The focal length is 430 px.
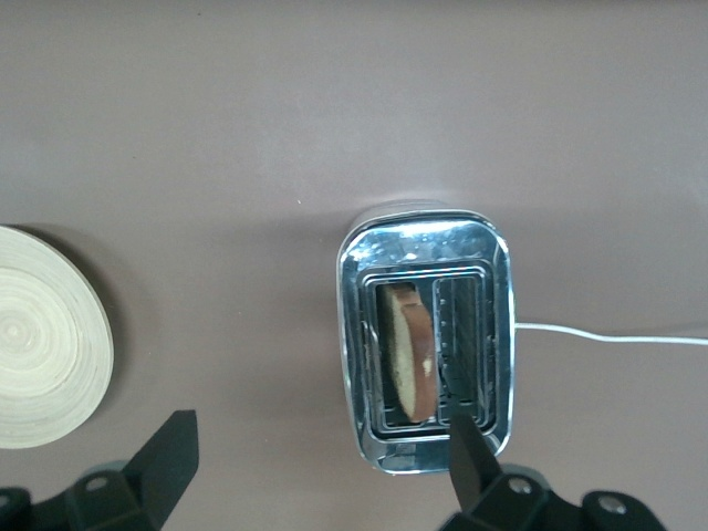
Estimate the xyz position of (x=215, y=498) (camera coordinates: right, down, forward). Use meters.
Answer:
(-0.210, 0.343, 0.629)

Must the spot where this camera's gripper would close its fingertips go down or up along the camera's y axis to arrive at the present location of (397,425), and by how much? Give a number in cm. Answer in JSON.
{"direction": "down", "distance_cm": 9.0}

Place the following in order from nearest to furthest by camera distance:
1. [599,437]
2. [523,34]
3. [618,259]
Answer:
[523,34] → [618,259] → [599,437]

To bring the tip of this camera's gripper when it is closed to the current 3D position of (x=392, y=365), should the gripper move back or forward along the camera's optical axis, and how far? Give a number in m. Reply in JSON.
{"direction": "forward", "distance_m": 0.235}

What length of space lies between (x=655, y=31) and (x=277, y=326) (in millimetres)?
587

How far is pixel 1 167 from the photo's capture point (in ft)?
1.799

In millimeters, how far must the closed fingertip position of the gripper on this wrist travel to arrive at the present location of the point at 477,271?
241

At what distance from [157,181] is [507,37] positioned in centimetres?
46.7

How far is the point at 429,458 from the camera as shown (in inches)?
15.94

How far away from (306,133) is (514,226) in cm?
28.8

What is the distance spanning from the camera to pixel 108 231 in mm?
561

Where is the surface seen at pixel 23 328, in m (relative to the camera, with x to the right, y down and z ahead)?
(-0.454, 0.083, 0.578)

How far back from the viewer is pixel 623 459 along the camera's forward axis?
0.601 m

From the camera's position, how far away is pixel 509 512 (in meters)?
0.095

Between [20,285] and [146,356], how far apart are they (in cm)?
18.6

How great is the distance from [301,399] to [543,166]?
44.4 centimetres

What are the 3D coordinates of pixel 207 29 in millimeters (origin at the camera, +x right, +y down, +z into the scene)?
(-180, -287, 512)

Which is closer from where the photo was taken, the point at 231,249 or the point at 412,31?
the point at 412,31

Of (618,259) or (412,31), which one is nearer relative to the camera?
(412,31)

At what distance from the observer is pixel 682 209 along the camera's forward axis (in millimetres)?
536

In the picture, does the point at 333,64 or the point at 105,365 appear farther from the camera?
the point at 105,365

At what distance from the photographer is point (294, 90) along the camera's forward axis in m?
0.522

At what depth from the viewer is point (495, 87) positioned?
51.6cm

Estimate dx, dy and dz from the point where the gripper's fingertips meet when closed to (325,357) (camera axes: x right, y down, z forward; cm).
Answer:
(-3.1, 6.4, 42.1)

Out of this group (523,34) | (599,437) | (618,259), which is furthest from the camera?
(599,437)

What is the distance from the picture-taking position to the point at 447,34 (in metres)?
0.507

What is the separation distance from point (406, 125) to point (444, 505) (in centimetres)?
53.6
